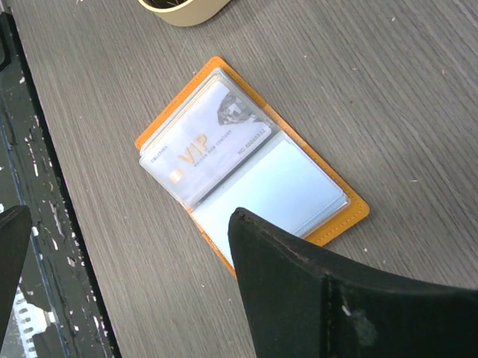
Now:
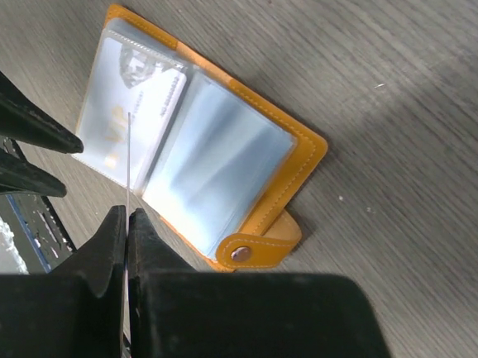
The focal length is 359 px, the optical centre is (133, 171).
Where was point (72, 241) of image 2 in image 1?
[84, 242]
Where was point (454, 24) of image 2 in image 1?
[470, 158]
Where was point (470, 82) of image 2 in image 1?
[472, 195]
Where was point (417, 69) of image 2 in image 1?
[441, 178]
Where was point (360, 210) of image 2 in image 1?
[377, 261]
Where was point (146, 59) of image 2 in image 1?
[245, 108]
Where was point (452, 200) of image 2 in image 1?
[443, 266]
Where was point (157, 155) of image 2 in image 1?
[221, 183]
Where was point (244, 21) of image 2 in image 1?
[326, 108]
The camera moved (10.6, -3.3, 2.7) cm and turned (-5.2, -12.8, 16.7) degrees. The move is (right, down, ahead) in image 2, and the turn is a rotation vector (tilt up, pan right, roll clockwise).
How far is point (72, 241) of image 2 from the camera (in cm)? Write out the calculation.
Match in image 1: (84, 242)
Lens distortion: small
Corrected for the turn = (84, 242) rotated by (5.2, 12.8, -16.7) degrees = (181, 208)
Parallax in x = 181 - 72 = 109 px
Pixels from centre = 181 - 133 = 48 px
Depth = (focal length * move right - pixels from centre * move ahead) / parallax = (359 * 10.6 - 48 * 2.7) / 109 = (3805.4 - 129.6) / 109 = 3675.8 / 109 = 33.7 cm
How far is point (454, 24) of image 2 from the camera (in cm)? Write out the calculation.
Match in image 1: (470, 158)
Lens distortion: small
Corrected for the turn = (470, 158) rotated by (5.2, 12.8, -16.7) degrees = (644, -26)
Parallax in x = 644 - 454 = 190 px
Pixels from centre = 644 - 133 = 511 px
Depth = (focal length * move right - pixels from centre * move ahead) / parallax = (359 * 10.6 - 511 * 2.7) / 190 = (3805.4 - 1379.7) / 190 = 2425.7 / 190 = 12.8 cm
